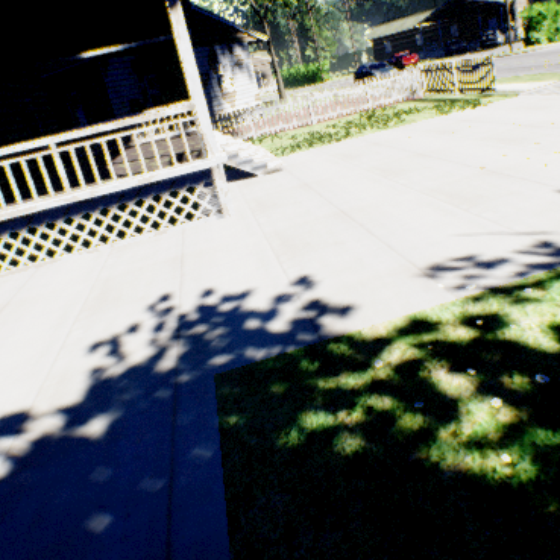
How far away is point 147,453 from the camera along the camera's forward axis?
11.4 feet

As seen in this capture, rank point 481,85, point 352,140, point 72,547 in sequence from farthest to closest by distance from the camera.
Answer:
point 481,85, point 352,140, point 72,547

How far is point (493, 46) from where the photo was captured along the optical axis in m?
45.2

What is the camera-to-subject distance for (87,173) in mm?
11493

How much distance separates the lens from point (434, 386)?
3.38 m

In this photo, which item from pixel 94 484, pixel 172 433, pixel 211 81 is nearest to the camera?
pixel 94 484

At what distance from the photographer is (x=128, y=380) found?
172 inches

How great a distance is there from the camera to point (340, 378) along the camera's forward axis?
370cm

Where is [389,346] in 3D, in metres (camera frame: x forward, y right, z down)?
(3.91, 0.85, 0.49)

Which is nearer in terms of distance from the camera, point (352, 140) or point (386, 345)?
point (386, 345)

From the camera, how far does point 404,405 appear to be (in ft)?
10.8

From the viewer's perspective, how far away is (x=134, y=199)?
8.29 m

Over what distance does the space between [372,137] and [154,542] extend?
39.4ft

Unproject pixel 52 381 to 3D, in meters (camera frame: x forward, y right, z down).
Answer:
(4.66, -2.08, 0.89)

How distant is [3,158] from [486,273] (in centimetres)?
1161

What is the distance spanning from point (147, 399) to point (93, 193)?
16.5 ft

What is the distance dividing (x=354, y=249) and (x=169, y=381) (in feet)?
9.01

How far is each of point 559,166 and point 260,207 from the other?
4.86 m

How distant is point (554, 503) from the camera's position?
2.47 metres

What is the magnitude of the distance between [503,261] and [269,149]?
11.7m

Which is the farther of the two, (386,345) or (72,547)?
(386,345)

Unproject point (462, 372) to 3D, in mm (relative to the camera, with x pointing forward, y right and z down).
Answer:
(3438, 1239, 604)
